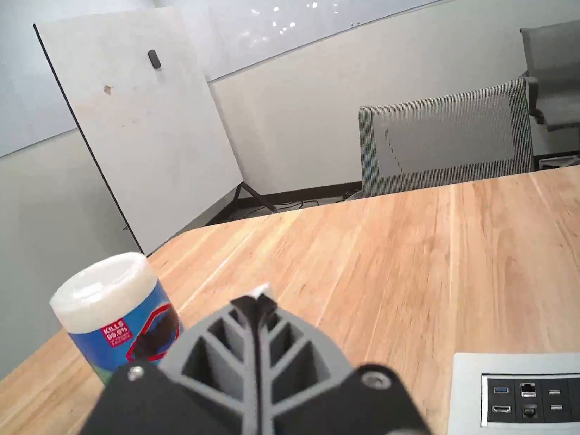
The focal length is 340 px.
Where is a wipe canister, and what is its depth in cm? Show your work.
Pixel: (116, 310)
Edges: (74, 341), (164, 290)
Size in pixels = √((164 − 74)² + (341 − 290)²) = 103 px
True size ≈ 9.9 cm
Depth = focal length × true size / size in pixels = 340 × 9.9 / 103 = 32.7 cm
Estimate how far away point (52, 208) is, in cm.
189.3
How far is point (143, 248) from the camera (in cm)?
207.8
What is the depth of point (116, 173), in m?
1.963
